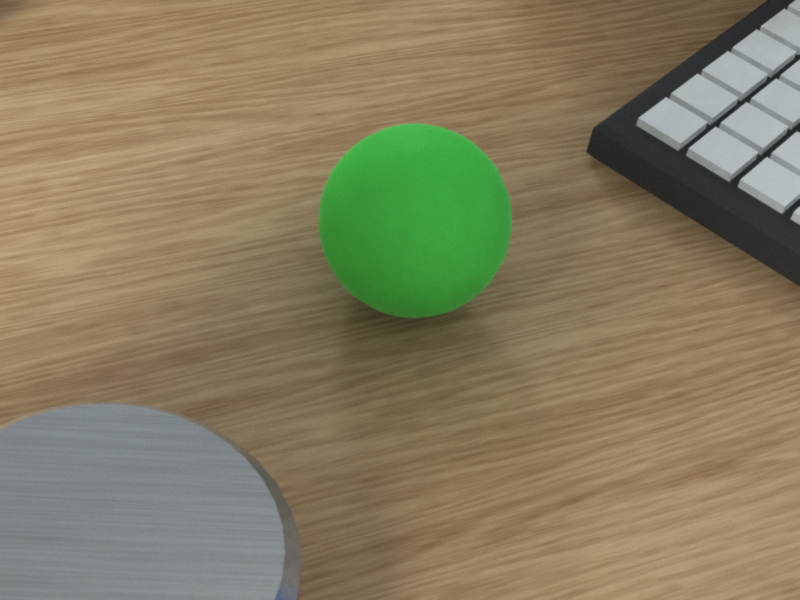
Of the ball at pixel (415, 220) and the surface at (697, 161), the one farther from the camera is the surface at (697, 161).
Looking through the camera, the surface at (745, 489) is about 41.0 cm away.
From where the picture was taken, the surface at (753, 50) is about 52.2 cm away.
